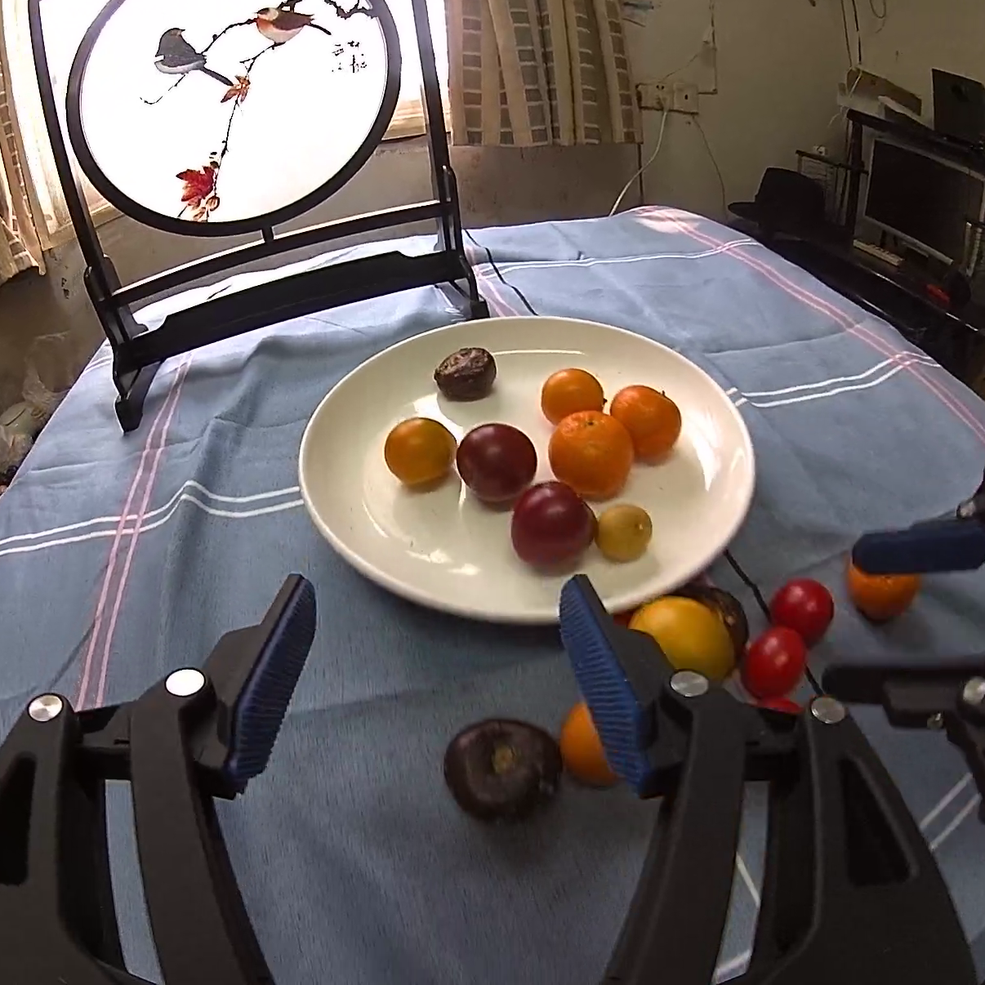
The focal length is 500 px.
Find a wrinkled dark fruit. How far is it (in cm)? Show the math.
Location: (465, 373)
Endpoints: (433, 374), (496, 374)
Apparent span = 496 − 433 = 63 px
Real span ≈ 4.3 cm
Distance from the camera = focal length × real span / apparent span = 500 × 4.3 / 63 = 34.1 cm
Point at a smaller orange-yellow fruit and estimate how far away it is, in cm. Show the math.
Location: (419, 450)
Endpoints: (409, 488), (427, 418)
Apparent span = √((427 − 409)² + (488 − 418)²) = 72 px
Real span ≈ 3.9 cm
Distance from the camera = focal length × real span / apparent span = 500 × 3.9 / 72 = 27.1 cm
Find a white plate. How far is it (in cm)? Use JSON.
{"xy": [728, 446], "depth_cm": 24.9}
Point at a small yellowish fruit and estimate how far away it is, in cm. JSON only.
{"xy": [622, 532], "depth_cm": 21.8}
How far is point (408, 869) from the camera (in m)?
0.135
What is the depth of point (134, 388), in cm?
41.1
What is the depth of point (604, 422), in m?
0.249
